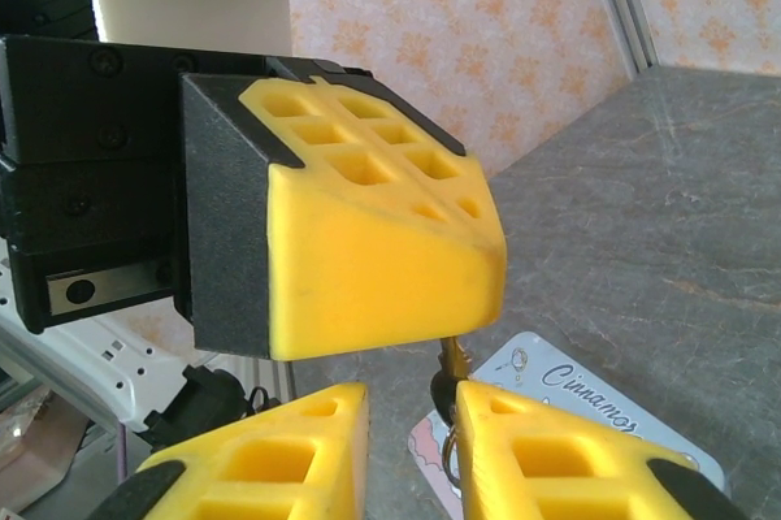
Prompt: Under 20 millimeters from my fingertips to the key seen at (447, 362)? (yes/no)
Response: Yes.

